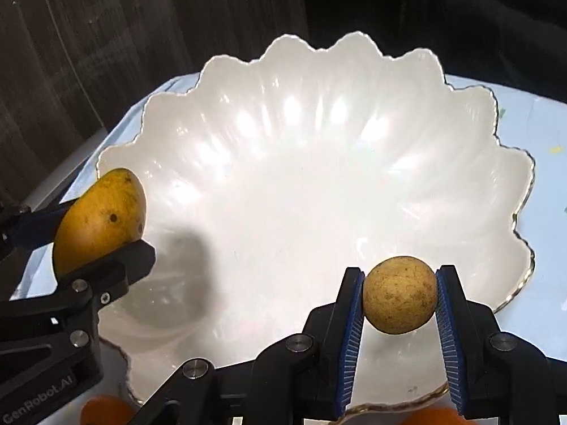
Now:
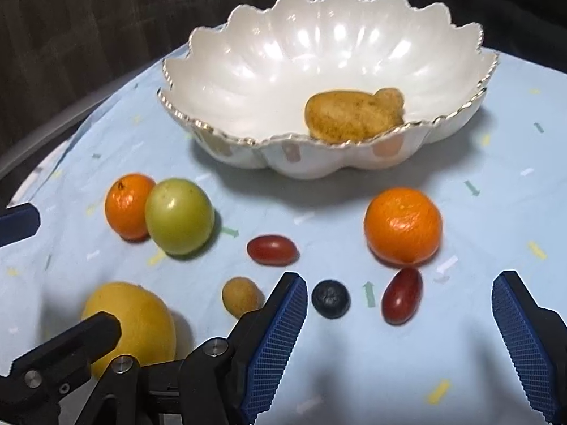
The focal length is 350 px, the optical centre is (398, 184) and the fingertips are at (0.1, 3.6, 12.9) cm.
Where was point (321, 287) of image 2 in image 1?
out of view
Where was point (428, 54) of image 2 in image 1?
[416, 134]
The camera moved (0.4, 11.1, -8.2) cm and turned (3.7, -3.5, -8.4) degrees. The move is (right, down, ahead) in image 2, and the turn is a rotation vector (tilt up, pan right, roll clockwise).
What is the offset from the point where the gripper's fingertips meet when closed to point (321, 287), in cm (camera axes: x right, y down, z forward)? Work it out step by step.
Match in image 1: out of view, so can't triangulate
Depth by eye ~ 17.9 cm
Right of the camera ~ -4.2 cm
Down from the camera ~ 5.5 cm
From the fingertips = (right, down, depth) - fingertips = (-4.2, 5.5, 17.9) - (0.1, 3.6, 12.9) = (-4.3, 1.9, 5.0) cm
Between the fingers? no
